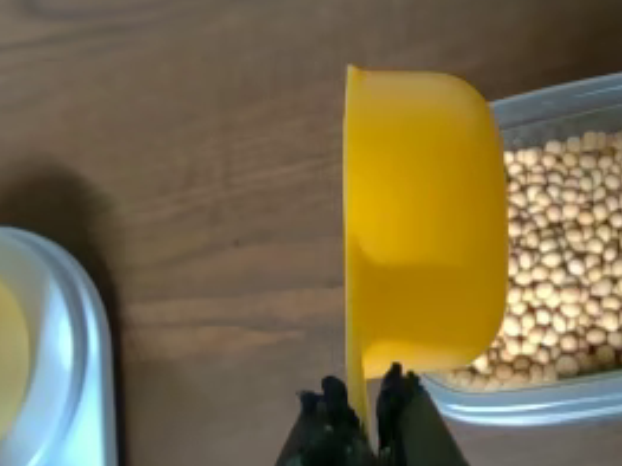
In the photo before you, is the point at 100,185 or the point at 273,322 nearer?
the point at 273,322

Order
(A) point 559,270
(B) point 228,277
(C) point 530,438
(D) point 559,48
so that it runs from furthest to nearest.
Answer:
(B) point 228,277 > (D) point 559,48 > (C) point 530,438 > (A) point 559,270

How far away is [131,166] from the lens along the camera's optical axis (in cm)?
43.3

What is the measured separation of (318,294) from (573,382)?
0.144 m

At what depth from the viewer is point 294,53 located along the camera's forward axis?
1.367 feet

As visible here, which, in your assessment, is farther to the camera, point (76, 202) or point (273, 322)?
point (76, 202)

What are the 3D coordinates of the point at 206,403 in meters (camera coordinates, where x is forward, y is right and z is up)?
(0.387, -0.051, -0.083)

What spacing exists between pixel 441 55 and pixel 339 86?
0.183 ft

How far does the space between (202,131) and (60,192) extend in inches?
3.63

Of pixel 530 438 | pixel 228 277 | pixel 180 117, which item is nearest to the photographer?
pixel 530 438

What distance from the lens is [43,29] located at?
0.478m

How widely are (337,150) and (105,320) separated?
0.481 ft

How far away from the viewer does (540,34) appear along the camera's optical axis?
0.374 metres

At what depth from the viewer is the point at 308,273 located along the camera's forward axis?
38.5 cm

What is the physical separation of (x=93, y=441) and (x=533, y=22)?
11.71 inches

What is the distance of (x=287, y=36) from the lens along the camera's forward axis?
1.380 feet

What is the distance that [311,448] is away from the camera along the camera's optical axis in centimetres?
8.5

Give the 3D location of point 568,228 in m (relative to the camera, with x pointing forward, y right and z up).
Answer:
(0.293, 0.100, 0.002)

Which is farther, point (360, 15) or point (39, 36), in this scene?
point (39, 36)

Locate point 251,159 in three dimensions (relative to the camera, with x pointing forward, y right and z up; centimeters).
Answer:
(40.9, -3.1, 4.0)

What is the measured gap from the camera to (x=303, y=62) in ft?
1.356

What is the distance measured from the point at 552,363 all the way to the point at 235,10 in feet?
0.881

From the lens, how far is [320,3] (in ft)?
1.374
